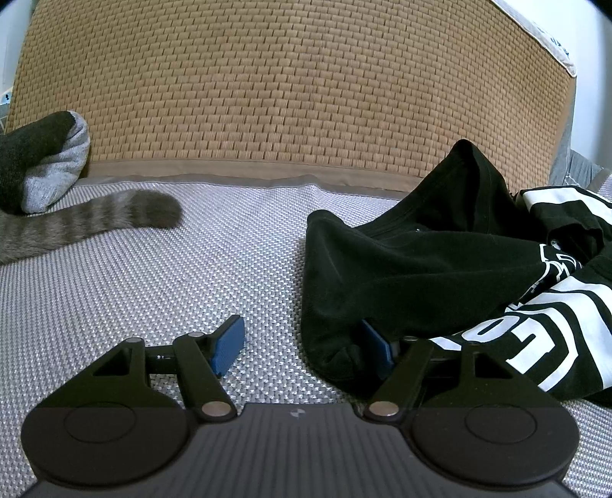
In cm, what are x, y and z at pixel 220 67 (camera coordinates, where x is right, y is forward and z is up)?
(-10.6, 29.8, 23.3)

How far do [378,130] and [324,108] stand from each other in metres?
0.082

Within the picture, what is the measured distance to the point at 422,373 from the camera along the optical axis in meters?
0.074

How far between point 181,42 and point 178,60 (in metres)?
0.028

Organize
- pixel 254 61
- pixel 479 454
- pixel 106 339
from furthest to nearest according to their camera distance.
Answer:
pixel 254 61, pixel 106 339, pixel 479 454

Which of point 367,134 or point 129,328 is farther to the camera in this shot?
point 367,134

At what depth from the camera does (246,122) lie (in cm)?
33.4

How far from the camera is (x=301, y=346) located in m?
0.137

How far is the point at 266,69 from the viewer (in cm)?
30.5

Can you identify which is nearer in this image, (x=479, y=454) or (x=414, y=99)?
(x=479, y=454)

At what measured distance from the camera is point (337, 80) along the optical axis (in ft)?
1.050

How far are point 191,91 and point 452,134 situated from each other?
15.29 inches

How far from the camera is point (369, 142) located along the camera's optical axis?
361 millimetres

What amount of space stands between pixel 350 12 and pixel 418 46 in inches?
4.39

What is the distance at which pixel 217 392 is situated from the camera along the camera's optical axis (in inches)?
2.56

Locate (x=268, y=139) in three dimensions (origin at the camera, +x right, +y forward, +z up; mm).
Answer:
(-43, 347, 141)

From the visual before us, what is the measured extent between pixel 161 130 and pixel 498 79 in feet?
1.802

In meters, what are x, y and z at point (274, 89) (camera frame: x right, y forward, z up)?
(-0.034, 0.318, 0.204)

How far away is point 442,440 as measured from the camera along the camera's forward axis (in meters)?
0.044

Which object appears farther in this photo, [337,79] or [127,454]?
[337,79]

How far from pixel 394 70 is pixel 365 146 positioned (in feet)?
0.413

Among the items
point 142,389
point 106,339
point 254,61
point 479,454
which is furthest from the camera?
point 254,61

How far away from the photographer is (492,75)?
31.9 cm
